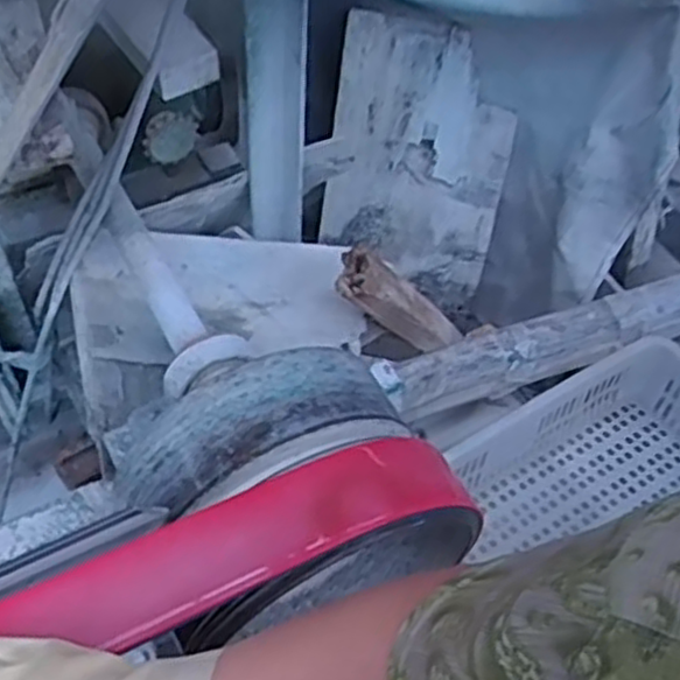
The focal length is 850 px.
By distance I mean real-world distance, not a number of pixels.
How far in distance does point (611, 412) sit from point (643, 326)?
152mm

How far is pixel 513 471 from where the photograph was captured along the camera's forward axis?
1.298 metres

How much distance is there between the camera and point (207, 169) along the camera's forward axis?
1.230 metres

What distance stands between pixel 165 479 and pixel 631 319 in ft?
2.885

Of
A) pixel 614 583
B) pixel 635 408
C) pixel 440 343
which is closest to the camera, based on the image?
pixel 614 583

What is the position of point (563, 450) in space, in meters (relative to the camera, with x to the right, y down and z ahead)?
(0.352, 0.175, 1.335)

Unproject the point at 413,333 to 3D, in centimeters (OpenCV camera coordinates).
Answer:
(10.0, -0.9, 116.1)

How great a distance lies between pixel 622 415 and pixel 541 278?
0.278 m

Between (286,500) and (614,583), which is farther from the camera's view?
(286,500)

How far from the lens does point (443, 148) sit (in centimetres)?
146.5

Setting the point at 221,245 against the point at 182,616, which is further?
the point at 221,245

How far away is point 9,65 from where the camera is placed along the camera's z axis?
0.891 meters

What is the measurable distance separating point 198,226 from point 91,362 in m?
0.281

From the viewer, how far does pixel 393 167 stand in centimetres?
149.5

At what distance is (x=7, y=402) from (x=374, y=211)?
74.2 cm

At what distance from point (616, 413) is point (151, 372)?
783mm

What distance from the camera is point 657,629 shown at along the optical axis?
21.5 centimetres

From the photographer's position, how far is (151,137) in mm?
1040

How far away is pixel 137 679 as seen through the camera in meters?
0.465

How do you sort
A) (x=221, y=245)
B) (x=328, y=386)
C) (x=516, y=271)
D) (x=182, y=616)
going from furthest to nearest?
(x=516, y=271), (x=221, y=245), (x=328, y=386), (x=182, y=616)

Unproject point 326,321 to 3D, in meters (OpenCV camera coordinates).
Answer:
(-0.018, -0.024, 1.115)

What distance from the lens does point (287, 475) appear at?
62.7 centimetres

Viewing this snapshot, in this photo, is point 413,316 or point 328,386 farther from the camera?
point 413,316
